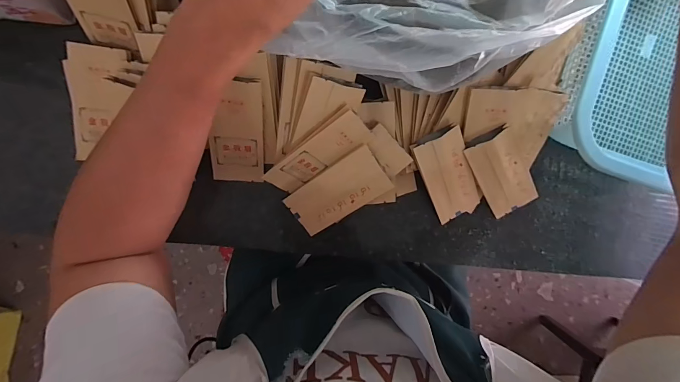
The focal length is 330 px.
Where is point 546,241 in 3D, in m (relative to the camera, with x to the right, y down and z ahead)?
(0.254, 0.062, 0.411)

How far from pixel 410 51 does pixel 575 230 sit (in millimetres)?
351

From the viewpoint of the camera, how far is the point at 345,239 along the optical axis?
382mm

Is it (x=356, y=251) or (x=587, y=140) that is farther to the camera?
(x=356, y=251)

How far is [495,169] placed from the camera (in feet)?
1.16

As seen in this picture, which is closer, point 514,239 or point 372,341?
point 372,341

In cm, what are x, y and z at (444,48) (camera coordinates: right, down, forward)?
(6.6, -9.0, 21.1)

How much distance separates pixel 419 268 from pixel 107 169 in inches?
15.38

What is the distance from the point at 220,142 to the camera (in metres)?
0.33

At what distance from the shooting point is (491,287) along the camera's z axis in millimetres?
1247

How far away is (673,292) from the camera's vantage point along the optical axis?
0.25 meters

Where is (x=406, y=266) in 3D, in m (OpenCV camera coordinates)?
(0.093, 0.107, 0.471)

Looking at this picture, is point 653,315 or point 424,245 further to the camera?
point 424,245

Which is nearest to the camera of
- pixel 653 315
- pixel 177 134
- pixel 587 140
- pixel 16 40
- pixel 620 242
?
pixel 177 134

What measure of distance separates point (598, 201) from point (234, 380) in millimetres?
452

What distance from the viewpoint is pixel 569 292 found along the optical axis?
129.1 centimetres

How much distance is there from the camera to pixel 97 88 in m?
0.32

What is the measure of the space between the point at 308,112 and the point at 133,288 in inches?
7.67

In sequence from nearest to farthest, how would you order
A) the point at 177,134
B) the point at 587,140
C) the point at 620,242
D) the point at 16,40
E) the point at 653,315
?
the point at 177,134 < the point at 653,315 < the point at 587,140 < the point at 16,40 < the point at 620,242

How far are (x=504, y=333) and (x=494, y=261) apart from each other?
109.8 cm

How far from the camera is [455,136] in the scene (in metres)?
0.34

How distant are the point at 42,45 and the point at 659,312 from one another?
0.68 m

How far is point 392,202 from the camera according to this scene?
0.38m
